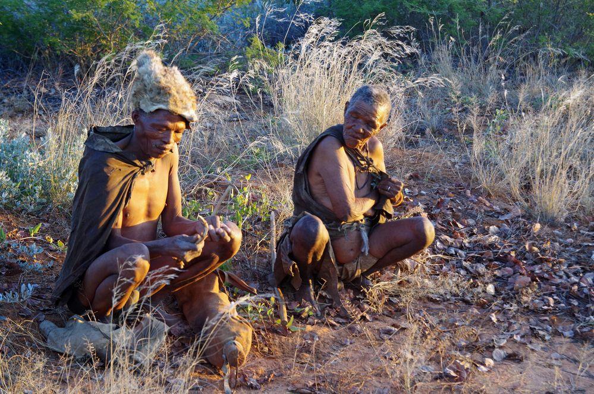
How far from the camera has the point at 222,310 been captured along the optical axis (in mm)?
3357

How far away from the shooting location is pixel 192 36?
8.03 meters

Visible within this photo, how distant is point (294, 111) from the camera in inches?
230

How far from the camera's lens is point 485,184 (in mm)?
5957

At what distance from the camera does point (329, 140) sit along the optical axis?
4.03 metres

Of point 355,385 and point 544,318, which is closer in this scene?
point 355,385

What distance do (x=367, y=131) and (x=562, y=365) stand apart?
1826 mm

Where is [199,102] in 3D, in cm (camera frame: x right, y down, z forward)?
(-97, -94, 610)

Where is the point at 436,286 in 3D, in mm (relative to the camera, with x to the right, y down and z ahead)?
(997, 639, 4379)

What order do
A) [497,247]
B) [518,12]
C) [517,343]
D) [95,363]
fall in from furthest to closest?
[518,12] > [497,247] > [517,343] > [95,363]

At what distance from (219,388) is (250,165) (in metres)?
3.09

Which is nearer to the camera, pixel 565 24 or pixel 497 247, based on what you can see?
pixel 497 247

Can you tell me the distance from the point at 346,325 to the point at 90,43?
550 centimetres

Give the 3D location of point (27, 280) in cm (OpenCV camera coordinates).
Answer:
(-170, 53, 386)

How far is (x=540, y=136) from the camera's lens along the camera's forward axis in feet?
20.0

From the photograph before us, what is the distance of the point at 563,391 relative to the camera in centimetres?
332

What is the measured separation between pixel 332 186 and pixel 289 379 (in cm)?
129

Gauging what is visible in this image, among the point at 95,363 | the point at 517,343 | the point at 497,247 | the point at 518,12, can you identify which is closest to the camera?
the point at 95,363

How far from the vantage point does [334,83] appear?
6285mm

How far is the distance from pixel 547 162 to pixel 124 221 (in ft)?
14.7

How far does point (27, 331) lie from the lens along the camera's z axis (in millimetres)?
3295

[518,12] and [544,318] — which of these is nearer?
[544,318]

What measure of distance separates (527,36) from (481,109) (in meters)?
2.60
